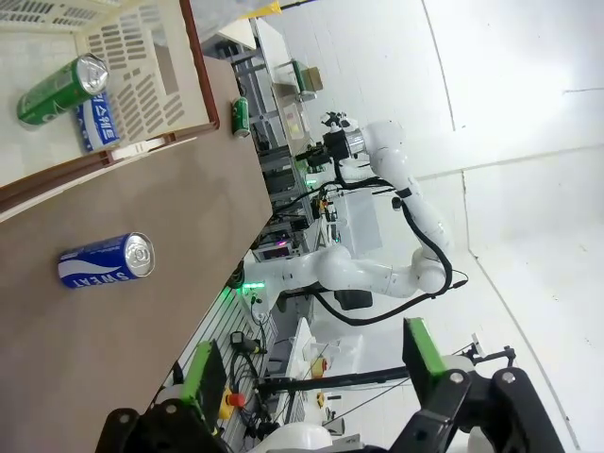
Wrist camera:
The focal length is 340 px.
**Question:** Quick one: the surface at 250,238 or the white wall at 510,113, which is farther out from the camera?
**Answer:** white wall at 510,113

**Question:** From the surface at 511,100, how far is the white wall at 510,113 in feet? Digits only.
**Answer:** 0.6

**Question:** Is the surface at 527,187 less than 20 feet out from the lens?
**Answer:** Yep.

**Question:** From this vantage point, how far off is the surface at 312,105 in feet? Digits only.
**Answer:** 14.3

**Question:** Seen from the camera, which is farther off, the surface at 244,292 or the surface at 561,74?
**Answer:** surface at 561,74

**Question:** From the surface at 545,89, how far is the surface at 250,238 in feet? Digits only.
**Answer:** 14.7

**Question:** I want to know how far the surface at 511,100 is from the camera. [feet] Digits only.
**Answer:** 11.8

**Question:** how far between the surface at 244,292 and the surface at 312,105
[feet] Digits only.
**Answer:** 12.2

